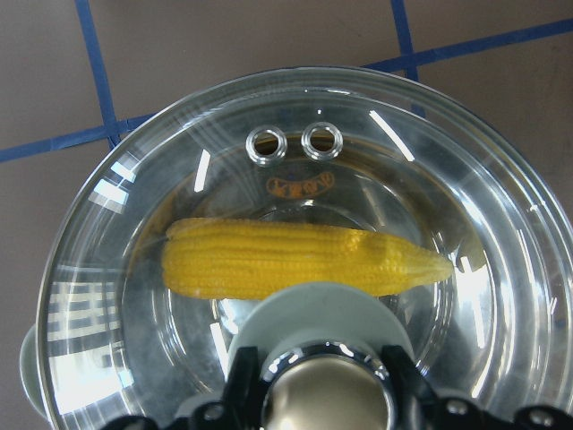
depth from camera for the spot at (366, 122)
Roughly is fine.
8 inches.
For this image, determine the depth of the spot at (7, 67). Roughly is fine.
13 inches.
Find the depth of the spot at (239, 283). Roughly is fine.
9 inches.
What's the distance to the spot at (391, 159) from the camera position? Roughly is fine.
9 inches.
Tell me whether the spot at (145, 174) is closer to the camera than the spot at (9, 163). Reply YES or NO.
YES.
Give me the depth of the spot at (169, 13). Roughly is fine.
13 inches.
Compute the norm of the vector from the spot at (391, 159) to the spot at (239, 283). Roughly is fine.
4 inches.
